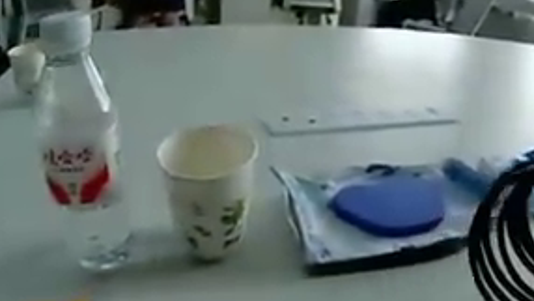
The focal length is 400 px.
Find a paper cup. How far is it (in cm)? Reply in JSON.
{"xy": [204, 163], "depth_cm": 28.9}
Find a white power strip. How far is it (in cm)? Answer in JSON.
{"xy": [342, 118], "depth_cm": 52.2}
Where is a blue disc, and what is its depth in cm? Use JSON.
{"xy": [387, 206], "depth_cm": 33.8}
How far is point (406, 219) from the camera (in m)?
0.32
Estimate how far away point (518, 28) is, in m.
2.17
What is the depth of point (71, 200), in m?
0.21
